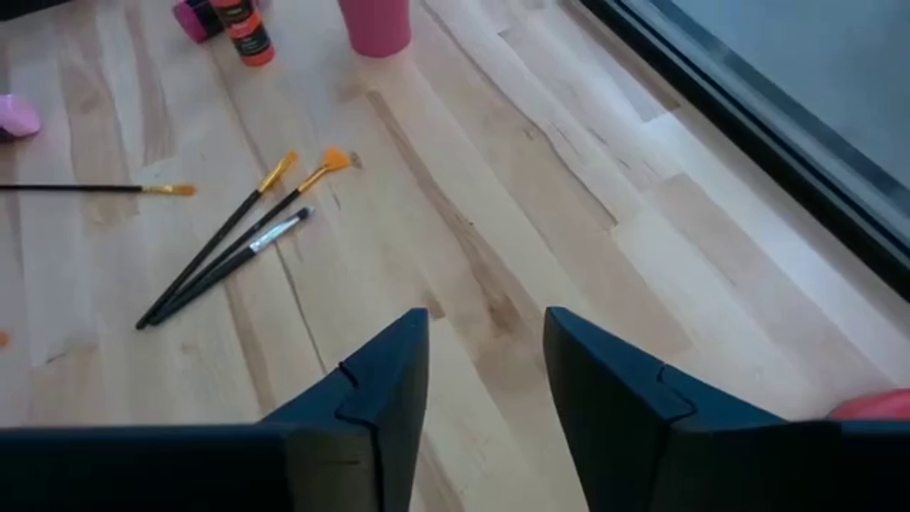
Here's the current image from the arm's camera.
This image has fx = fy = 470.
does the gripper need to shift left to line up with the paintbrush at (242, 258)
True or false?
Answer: True.
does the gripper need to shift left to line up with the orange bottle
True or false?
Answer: True.
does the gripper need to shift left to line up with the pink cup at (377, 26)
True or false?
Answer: True.
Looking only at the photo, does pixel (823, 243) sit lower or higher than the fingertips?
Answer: Higher.
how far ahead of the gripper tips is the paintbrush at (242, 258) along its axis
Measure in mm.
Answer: 217
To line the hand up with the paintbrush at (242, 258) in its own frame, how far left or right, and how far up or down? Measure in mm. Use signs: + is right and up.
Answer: -164, -66
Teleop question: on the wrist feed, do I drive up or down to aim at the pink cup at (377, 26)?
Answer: up
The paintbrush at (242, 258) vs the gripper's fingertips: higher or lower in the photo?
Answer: Higher.
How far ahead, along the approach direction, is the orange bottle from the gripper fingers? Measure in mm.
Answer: 372
